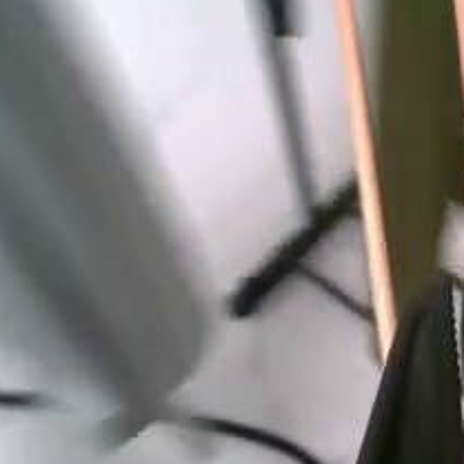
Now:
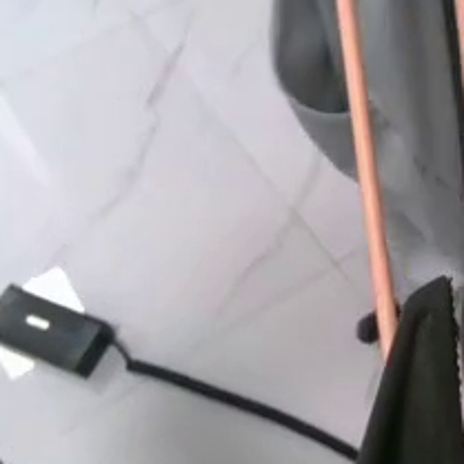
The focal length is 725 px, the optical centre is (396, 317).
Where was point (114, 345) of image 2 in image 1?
out of view
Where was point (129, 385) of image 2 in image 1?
out of view
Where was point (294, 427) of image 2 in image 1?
[183, 420]
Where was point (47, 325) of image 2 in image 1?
out of view
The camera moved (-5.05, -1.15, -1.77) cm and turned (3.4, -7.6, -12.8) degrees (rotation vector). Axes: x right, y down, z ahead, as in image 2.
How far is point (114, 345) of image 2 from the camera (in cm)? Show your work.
Same point in image 1: out of view, so can't triangulate
Estimated depth ≈ 123.5 cm
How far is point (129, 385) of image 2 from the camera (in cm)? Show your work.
Same point in image 1: out of view, so can't triangulate
Estimated depth ≈ 120.2 cm
